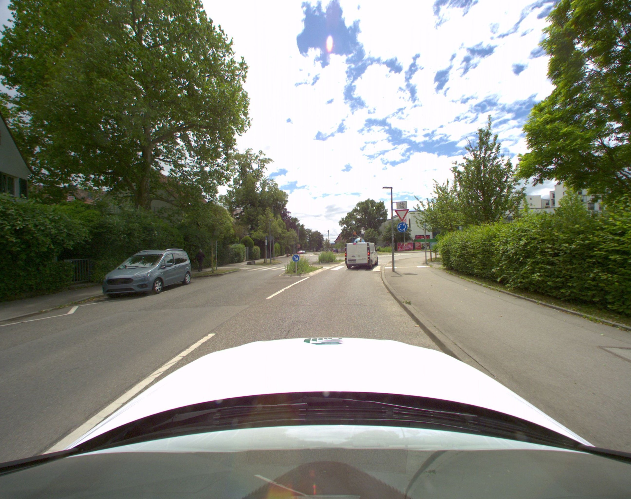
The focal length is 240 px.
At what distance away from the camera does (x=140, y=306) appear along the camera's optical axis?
23.3ft

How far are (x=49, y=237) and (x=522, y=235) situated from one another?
15.3 meters

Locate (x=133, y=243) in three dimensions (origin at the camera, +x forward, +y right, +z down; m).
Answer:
(12.55, -9.90, -0.23)

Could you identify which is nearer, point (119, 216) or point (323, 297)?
point (323, 297)

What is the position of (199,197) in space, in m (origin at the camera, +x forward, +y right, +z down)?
(24.42, -12.47, -5.17)

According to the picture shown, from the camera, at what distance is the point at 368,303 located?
654 centimetres

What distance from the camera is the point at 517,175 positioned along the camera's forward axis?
6392 mm

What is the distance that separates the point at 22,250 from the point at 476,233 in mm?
15429

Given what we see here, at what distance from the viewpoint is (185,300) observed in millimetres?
7613

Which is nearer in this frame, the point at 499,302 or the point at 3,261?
the point at 499,302

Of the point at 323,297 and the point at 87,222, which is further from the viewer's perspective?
the point at 87,222

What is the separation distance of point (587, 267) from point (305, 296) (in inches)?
257

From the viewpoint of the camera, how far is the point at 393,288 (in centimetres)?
835

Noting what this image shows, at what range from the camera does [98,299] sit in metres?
8.76

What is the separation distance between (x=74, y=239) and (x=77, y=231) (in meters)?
0.36

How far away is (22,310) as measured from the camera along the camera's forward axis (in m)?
7.04

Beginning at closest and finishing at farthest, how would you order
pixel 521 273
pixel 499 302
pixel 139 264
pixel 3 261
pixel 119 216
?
pixel 499 302 < pixel 521 273 < pixel 3 261 < pixel 139 264 < pixel 119 216

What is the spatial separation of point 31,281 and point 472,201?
1930 cm

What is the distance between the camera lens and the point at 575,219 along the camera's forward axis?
5.49 meters

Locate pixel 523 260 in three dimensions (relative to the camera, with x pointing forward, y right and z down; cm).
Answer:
(658, 566, 33)

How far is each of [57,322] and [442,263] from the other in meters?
16.1

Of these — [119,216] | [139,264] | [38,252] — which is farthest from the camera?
[119,216]

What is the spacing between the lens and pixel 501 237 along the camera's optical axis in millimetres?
7635
